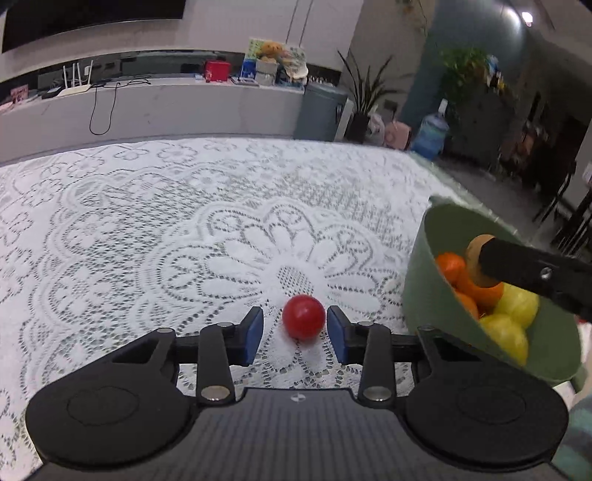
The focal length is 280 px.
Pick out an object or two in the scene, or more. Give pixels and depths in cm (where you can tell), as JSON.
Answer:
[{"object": "red tomato", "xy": [303, 317], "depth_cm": 17.9}, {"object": "lace cloth", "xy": [148, 229]}]

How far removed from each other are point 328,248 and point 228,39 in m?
1.73

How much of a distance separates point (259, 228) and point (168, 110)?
141.6 centimetres

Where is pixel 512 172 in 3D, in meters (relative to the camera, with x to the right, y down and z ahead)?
(3.585, -1.244, 3.441)

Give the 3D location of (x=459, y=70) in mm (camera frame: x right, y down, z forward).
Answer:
(1537, -1668, 1873)

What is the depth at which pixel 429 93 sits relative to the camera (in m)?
2.13

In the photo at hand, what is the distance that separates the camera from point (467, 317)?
12.8 centimetres

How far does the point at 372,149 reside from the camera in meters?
0.57

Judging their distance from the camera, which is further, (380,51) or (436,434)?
(380,51)

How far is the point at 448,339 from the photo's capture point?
8.5 cm

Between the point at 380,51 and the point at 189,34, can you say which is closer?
the point at 189,34

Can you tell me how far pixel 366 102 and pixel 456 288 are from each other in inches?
78.11

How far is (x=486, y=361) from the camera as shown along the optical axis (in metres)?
0.06

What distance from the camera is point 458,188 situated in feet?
1.80

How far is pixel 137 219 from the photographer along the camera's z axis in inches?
9.47

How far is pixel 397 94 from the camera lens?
2118 millimetres

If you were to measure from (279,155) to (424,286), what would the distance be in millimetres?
327

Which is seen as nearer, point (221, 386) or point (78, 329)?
point (221, 386)
